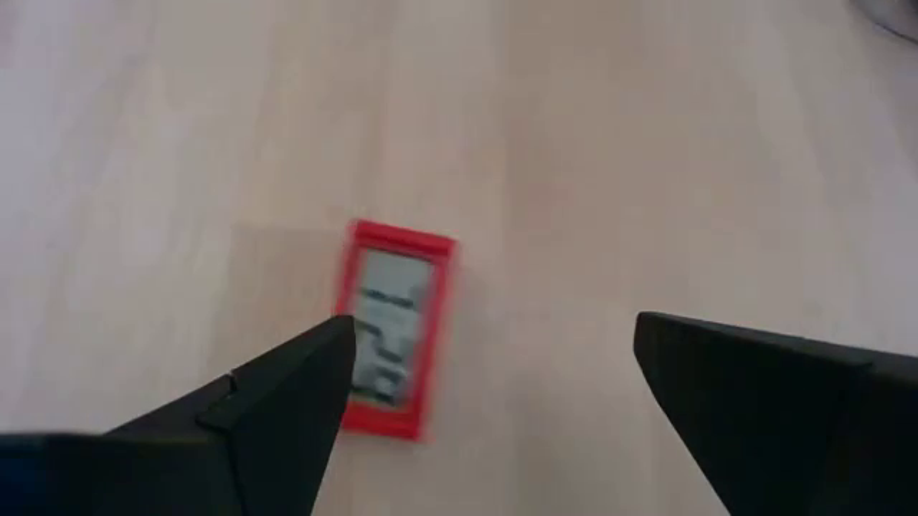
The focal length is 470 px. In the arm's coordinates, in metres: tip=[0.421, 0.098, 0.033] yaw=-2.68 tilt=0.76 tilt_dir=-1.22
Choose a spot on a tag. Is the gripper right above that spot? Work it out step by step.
Tag: at (392, 326)
Spot straight below the gripper: (475, 368)
Gap right in the image ≈ -0.027 m
Gap up in the image ≈ 0.010 m
Image right, in the arm's axes = (cos(yaw), sin(yaw)) = (cos(-2.68), sin(-2.68)) = (-0.895, -0.445)
Image up, in the arm's axes = (-sin(yaw), cos(yaw)) = (0.445, -0.895)
Move = gap right × image right + gap up × image up = -0.027 × (-0.895, -0.445) + 0.010 × (0.445, -0.895) = (0.029, 0.003) m
Goal = tip + move = (0.421, 0.098) + (0.029, 0.003) = (0.450, 0.101) m
Distance to move = √(0.029² + 0.003²) = 0.029 m
Lined up (within 0.02 m)? 0.029 ≥ 0.02, so no
